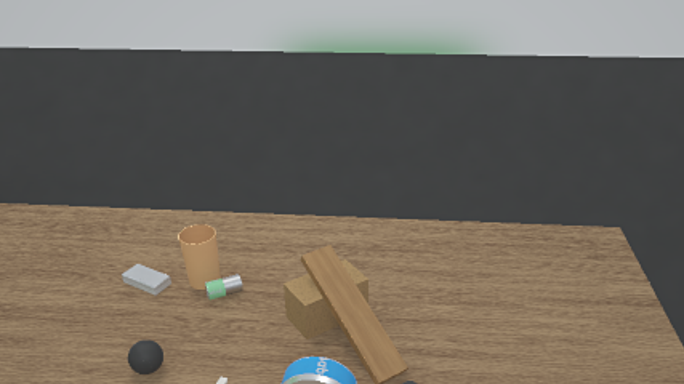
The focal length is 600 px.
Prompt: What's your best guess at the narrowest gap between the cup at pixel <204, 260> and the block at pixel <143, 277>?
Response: 0.026 m

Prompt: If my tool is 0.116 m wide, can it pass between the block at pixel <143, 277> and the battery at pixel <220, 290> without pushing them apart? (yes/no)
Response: No

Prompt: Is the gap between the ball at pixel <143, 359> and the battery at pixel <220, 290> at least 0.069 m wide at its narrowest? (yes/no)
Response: Yes

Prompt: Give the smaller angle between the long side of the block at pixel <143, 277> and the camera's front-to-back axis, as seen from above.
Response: 60 degrees

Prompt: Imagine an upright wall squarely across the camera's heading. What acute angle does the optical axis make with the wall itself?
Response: 61 degrees

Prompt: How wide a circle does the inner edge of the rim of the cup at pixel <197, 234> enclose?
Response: 0.051 m

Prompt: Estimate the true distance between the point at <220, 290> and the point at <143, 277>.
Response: 0.125 m

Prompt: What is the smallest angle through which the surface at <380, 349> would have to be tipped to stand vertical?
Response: 64 degrees

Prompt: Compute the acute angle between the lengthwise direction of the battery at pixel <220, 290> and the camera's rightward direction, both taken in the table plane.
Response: 24 degrees

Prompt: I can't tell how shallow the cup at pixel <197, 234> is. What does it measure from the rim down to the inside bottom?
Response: 0.077 m

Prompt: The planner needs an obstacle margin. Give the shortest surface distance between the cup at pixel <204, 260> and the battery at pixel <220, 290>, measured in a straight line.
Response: 0.008 m

